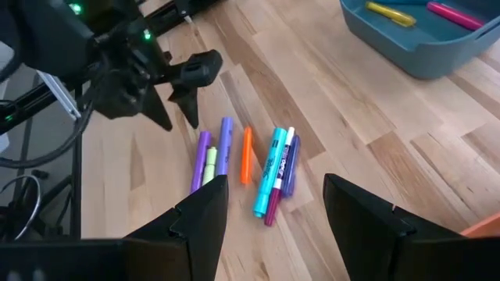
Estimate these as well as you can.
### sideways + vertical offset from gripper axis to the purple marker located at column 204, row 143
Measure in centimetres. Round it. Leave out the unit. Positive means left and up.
+9, -8

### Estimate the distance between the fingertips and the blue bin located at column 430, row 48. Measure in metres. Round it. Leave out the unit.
0.27

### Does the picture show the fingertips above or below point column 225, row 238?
above

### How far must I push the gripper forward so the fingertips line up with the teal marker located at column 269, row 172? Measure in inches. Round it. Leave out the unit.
8

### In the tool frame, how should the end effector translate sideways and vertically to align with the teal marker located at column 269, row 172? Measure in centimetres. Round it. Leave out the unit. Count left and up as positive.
-1, -10

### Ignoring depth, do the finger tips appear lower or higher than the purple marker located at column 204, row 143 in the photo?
lower

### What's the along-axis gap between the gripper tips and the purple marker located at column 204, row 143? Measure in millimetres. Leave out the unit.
268

